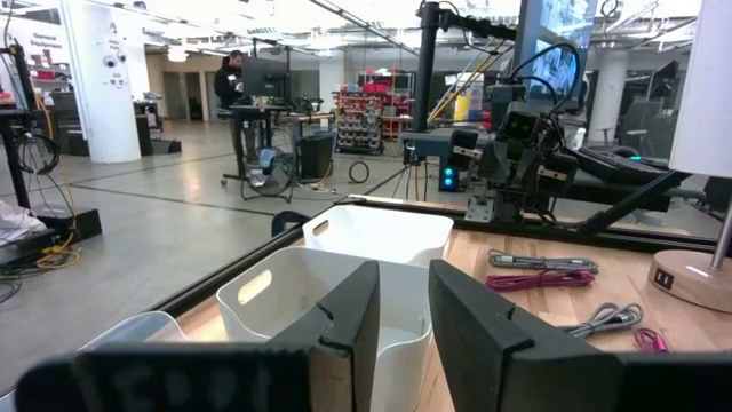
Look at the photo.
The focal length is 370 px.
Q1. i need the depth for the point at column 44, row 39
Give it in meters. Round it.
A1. approx. 4.35 m

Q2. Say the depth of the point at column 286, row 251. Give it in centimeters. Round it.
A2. approx. 42 cm

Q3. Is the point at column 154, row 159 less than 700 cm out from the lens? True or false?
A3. true

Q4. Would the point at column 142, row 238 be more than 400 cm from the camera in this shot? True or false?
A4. false

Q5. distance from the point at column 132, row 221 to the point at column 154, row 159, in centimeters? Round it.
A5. approx. 248 cm

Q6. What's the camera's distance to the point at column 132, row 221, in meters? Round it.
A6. approx. 2.91 m

